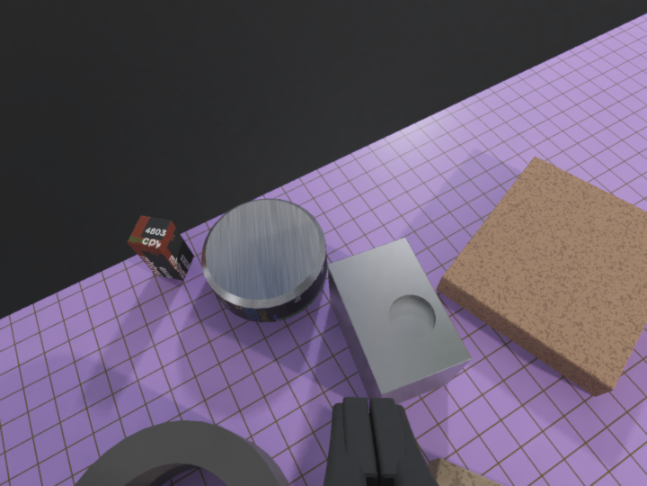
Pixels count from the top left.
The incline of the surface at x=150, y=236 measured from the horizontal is 0°.
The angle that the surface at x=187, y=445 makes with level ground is 0°.
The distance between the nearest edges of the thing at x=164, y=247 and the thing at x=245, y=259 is 1.8 centimeters.
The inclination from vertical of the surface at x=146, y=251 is 0°.
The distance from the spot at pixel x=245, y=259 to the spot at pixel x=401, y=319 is 10.9 centimeters.
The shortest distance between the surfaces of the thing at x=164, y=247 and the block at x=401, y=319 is 10.9 centimeters.
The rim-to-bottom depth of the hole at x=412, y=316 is 0.5 centimeters.
